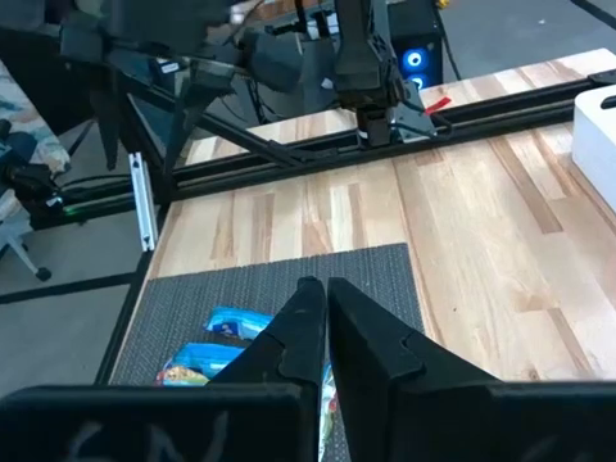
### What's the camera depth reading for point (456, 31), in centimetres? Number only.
287.4

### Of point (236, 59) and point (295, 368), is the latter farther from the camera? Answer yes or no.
No

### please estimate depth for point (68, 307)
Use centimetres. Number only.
183.4

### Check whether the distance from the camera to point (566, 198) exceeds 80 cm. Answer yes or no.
No

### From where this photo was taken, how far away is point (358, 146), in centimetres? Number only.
65.9

